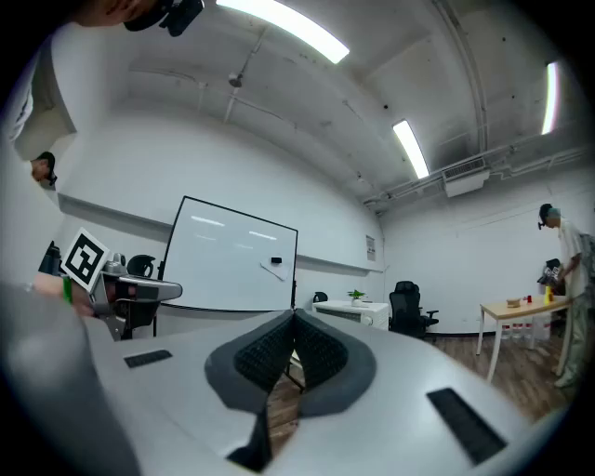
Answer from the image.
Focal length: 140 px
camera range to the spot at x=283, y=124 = 5.1 feet.
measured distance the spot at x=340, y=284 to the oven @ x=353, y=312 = 5.4 feet.
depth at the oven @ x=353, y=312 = 2.1 feet.
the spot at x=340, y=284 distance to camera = 7.3 feet.
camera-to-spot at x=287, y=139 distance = 5.8 feet.
